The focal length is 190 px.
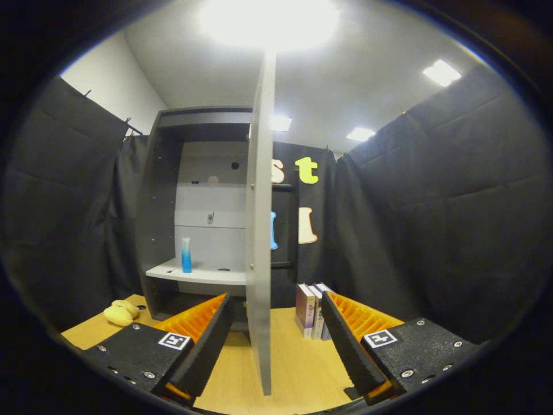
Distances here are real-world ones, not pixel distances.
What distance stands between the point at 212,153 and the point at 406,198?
38.27 inches

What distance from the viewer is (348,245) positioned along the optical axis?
1051 mm

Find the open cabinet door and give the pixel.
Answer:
(260, 230)

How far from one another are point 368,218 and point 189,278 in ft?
3.174

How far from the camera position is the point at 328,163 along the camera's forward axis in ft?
5.000

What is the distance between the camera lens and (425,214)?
0.646 meters

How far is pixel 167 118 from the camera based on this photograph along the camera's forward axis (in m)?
0.545

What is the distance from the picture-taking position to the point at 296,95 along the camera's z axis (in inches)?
90.80

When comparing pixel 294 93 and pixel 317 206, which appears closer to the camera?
pixel 317 206

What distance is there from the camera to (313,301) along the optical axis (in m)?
0.551

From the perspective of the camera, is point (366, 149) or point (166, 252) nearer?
point (166, 252)

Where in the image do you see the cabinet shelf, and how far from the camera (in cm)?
[207,274], 52.3 cm

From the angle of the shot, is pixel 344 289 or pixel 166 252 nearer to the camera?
pixel 166 252

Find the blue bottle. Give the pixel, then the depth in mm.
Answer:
[185, 255], 545 mm

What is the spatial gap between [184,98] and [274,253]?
2.857m

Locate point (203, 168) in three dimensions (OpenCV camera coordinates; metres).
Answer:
(-0.337, -0.207, 0.806)

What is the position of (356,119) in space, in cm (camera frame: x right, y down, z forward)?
(136.8, -178.4, 274.0)

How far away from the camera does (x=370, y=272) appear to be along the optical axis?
868mm

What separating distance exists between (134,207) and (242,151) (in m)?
0.830

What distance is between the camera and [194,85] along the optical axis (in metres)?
1.906
